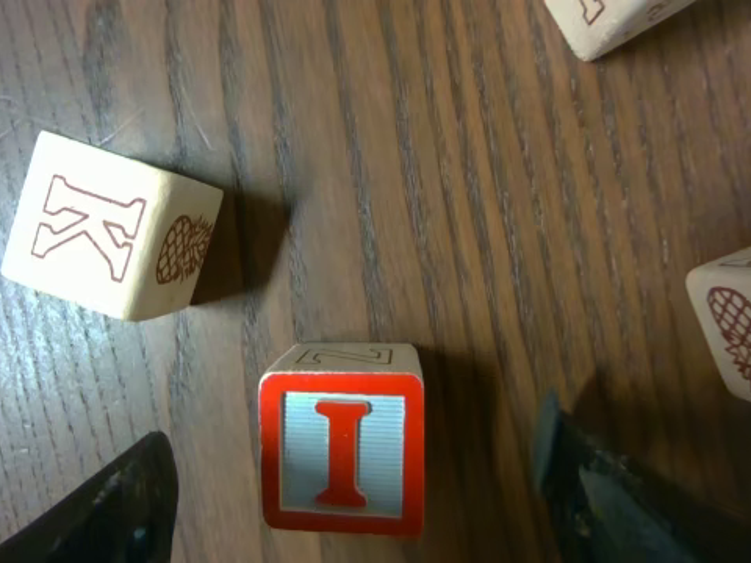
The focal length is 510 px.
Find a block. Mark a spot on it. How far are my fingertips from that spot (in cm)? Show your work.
Where the fingertips would meet: at (339, 465), depth: about 9.5 cm
Block: at (114, 218), depth: about 9.3 cm
Forward = object depth - fingertip depth = 9.3 - 9.5 = -0.2 cm
Right of the fingertips: about -4.1 cm
Down from the fingertips: about -4.6 cm
Distance = sqrt(forward^2 + right^2 + down^2) = sqrt((-0.2)^2 + (-4.1)^2 + (-4.6)^2) = 6.2 cm
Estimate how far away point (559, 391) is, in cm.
11.6
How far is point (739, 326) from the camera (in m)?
0.098
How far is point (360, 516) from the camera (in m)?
0.092
